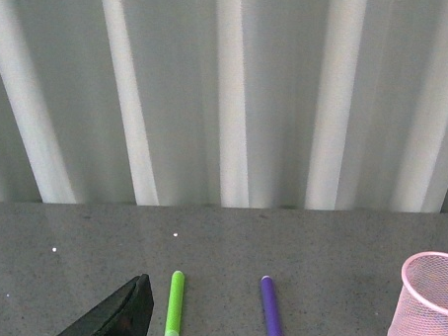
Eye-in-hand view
Determine how far the end effector tips are from the purple pen near (272, 317). In centimeters, please.

36.0

wrist cam: the cup near (430, 332) above or below the jaws' center line, how far
In centimeters, please. Positive means up.

-21.4

The cup near (430, 332) — how far ahead of the fingertips along the approach axis? In centimeters, please.

18.3

Compute the lateral displacement of the cup near (430, 332) from the center of the fingertips. In centimeters, please. Count right as positive.

14.1

